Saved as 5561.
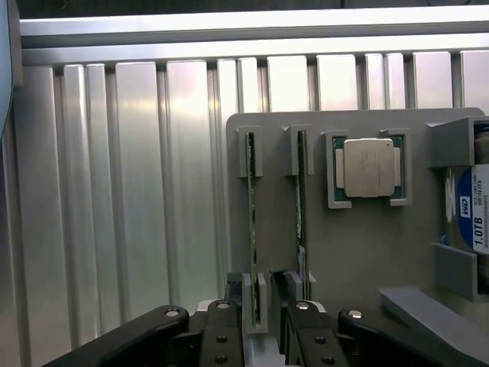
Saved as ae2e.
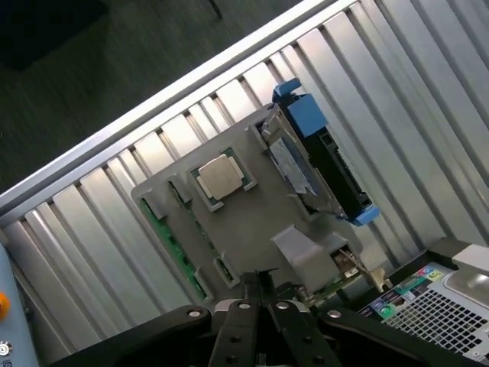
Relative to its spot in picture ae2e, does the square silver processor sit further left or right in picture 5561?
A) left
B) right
B) right
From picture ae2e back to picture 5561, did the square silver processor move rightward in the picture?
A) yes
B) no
A) yes
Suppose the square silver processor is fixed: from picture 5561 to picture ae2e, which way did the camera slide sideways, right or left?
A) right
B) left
A) right
